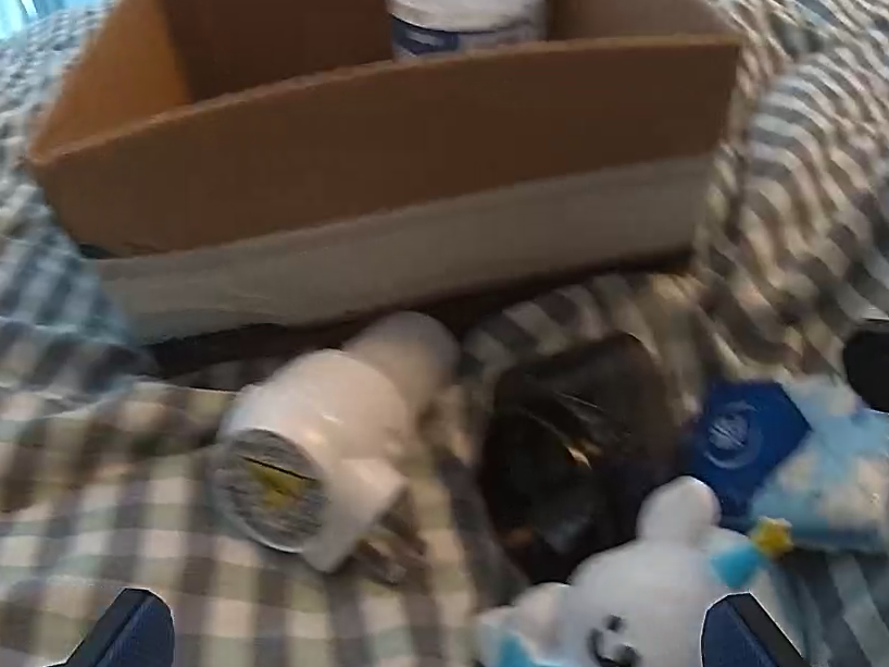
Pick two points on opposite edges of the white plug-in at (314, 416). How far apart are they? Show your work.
Physical span ≈ 4.5 cm
Edge pixels: (248, 386), (407, 458)
Apparent span = √((407 − 248)² + (458 − 386)²) = 175 px
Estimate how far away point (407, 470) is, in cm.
19.1
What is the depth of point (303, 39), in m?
0.312
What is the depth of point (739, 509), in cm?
17.7
